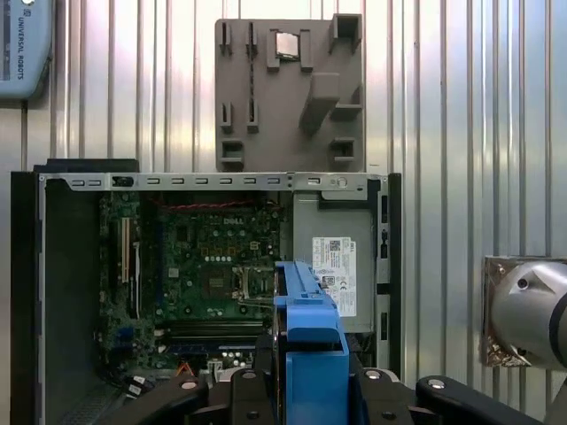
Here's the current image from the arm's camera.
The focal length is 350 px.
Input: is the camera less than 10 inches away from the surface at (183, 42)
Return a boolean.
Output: false
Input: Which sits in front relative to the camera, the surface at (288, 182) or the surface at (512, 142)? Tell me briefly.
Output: It looks like the surface at (288, 182) is nearer.
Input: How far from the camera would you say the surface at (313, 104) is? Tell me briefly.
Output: 14.9 inches.
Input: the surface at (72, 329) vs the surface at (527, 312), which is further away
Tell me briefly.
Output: The surface at (527, 312) is the farther one.
